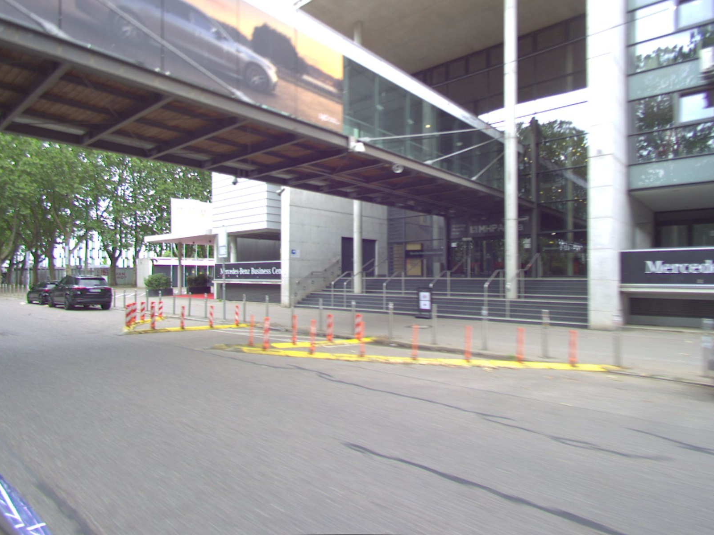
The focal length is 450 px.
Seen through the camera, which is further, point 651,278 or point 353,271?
point 353,271

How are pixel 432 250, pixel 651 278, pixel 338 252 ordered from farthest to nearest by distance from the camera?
pixel 432 250
pixel 338 252
pixel 651 278

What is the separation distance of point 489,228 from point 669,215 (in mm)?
8004

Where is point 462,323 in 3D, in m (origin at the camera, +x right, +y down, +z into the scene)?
(3.64, 1.89, 15.47)

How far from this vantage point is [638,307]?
48.8ft

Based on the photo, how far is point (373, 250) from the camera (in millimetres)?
27711

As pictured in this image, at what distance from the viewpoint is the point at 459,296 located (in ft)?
61.6

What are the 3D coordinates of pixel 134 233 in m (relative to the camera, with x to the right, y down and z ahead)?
(-28.41, -4.26, 56.64)

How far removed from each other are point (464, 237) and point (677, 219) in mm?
10008

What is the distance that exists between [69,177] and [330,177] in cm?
4204

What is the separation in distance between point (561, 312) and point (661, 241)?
8.11 meters

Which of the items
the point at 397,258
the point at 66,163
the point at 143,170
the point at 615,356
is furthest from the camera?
the point at 143,170

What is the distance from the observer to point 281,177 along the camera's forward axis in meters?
16.2

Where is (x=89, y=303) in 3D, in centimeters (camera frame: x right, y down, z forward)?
(-1342, 178, 2221)

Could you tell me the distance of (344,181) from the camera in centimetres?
1553

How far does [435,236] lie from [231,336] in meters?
17.4

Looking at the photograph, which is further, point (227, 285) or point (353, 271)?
point (227, 285)

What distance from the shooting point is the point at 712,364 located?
777 cm

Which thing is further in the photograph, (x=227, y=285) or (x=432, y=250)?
(x=432, y=250)

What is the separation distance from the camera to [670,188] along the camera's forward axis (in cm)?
1421

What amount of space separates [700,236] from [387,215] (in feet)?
52.7

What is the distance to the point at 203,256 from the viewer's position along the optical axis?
62.1 metres

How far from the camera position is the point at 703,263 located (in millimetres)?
12485
